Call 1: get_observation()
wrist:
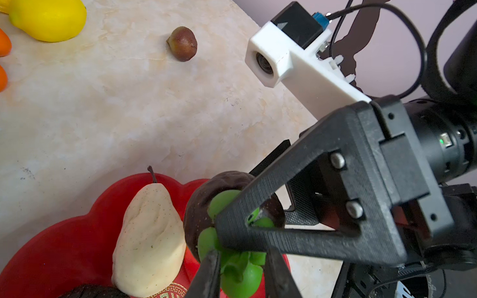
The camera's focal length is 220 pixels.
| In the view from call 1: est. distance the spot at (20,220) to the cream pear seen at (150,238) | 139 mm |
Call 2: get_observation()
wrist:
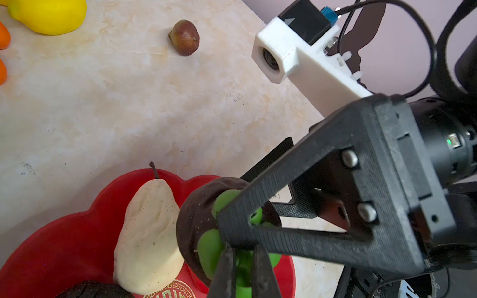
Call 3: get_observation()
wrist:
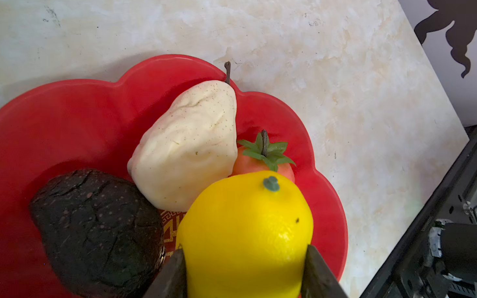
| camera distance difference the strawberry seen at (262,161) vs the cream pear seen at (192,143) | 30 mm |
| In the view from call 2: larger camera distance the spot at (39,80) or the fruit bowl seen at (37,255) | the spot at (39,80) |
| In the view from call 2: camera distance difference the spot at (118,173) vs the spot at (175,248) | 68 mm |
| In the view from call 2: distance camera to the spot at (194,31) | 371 mm |
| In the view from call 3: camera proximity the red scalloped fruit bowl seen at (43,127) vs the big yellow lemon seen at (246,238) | the big yellow lemon |
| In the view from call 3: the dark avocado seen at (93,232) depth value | 115 mm |
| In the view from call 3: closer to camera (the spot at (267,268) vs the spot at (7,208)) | the spot at (267,268) |
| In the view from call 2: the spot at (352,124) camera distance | 89 mm |
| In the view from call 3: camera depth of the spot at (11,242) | 122 mm |
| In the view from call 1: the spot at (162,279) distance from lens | 200 mm |
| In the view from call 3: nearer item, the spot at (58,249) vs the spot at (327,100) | the spot at (58,249) |
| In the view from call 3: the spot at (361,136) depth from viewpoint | 298 mm |
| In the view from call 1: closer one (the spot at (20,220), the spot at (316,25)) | the spot at (316,25) |
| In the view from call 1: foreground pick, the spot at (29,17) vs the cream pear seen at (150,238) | the cream pear seen at (150,238) |
